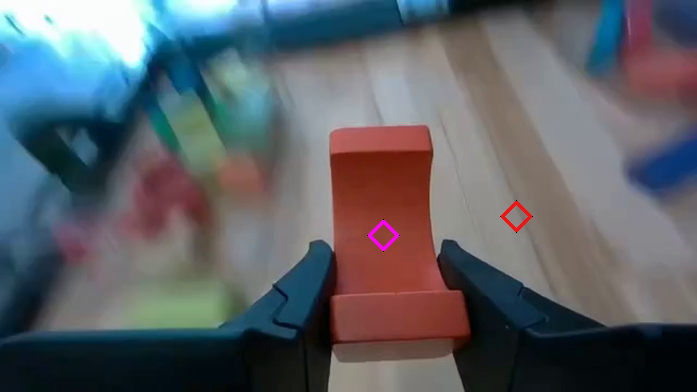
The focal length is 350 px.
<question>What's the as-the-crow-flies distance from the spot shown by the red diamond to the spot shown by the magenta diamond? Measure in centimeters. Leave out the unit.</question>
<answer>13.9</answer>
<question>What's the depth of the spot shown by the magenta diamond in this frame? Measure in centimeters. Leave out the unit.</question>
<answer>9.4</answer>
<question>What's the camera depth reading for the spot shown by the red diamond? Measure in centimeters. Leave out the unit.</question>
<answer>20.2</answer>
